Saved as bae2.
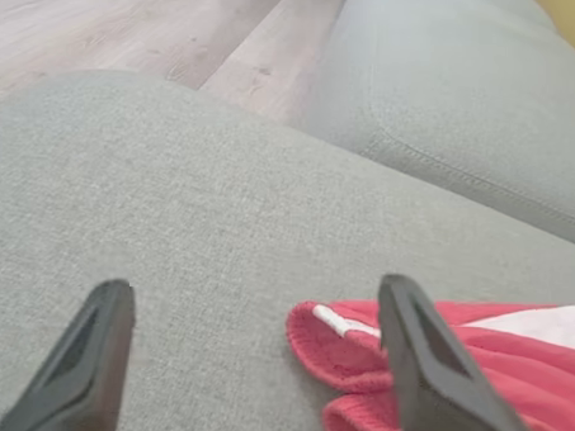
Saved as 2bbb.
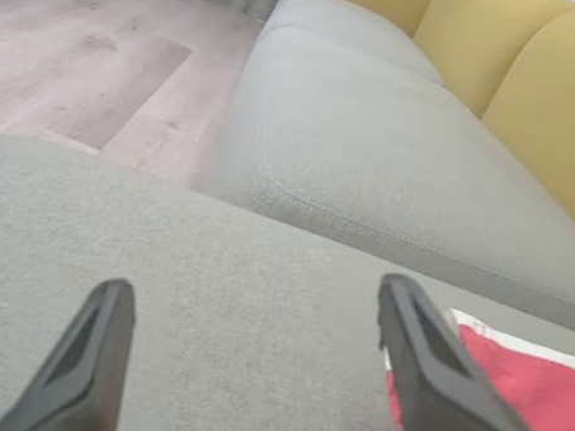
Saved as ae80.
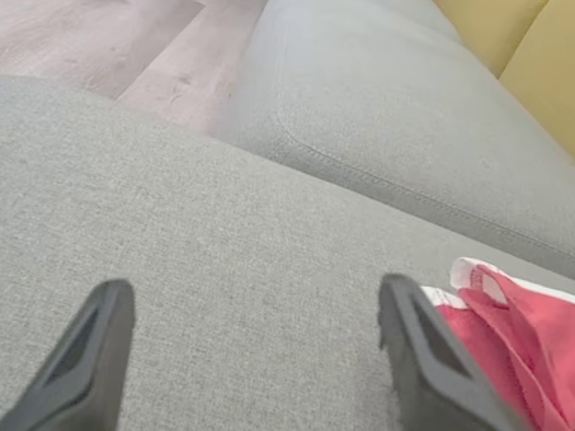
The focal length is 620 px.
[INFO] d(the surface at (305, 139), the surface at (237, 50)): 57.8 in
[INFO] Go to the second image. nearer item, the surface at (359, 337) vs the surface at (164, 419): the surface at (164, 419)
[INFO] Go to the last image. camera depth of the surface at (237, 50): 81.5 in
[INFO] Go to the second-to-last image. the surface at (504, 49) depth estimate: 70.5 in
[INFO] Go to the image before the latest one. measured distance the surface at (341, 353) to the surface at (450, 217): 16.8 in
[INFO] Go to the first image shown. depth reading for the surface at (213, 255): 12.1 in
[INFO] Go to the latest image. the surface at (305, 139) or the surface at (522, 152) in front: the surface at (305, 139)
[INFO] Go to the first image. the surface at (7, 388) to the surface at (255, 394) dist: 3.6 in
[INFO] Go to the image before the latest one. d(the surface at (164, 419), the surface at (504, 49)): 68.8 in
